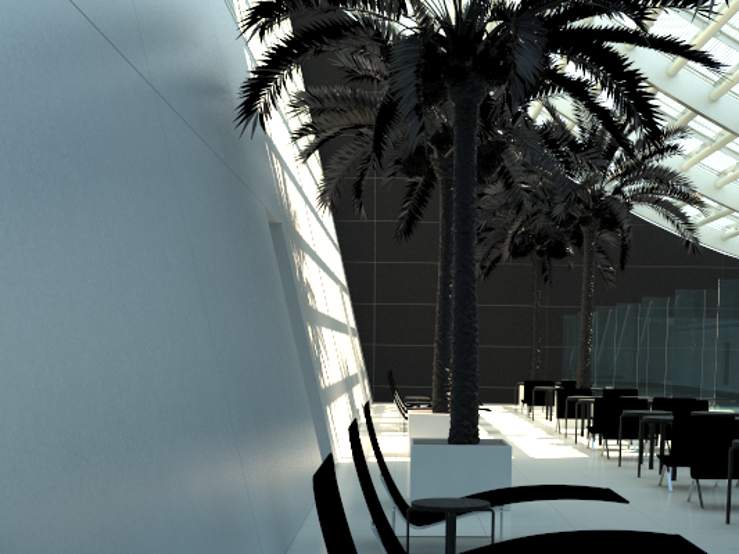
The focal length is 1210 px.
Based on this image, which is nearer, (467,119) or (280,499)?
(280,499)

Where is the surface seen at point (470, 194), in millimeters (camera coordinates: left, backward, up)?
(-1023, -12510, 810)

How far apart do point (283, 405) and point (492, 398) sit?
2589 cm

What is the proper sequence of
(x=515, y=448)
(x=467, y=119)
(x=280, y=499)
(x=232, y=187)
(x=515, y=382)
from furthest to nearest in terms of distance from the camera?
(x=515, y=382), (x=515, y=448), (x=467, y=119), (x=232, y=187), (x=280, y=499)

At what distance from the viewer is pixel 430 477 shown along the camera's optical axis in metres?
11.8

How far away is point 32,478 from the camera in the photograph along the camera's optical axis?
12.4 feet

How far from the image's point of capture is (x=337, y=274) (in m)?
31.2

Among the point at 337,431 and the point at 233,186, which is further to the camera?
the point at 337,431

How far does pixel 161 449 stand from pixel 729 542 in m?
5.86

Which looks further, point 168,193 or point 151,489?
point 168,193

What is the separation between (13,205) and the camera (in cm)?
438

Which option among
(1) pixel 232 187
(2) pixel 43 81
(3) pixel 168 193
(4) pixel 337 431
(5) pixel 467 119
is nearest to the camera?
(2) pixel 43 81

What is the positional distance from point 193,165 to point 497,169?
36.3ft

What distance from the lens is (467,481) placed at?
1176cm

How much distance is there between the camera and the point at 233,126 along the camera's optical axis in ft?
42.5

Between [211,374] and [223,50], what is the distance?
684 cm

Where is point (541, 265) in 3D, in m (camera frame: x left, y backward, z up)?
(-4.75, -33.92, 0.32)

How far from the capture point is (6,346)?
12.7 feet

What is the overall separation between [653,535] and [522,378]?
2985 centimetres

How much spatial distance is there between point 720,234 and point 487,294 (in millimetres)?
7147

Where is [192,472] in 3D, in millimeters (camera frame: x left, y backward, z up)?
(930, -6304, -1016)

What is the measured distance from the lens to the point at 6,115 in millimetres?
4595

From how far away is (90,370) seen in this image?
4.82 m
